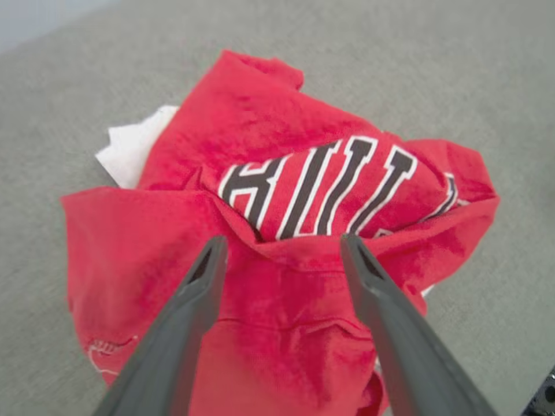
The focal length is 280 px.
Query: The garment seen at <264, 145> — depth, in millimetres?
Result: About 168 mm.
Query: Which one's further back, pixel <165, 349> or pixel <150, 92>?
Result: Pixel <150, 92>.
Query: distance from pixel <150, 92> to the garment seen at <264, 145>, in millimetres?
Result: About 134 mm.
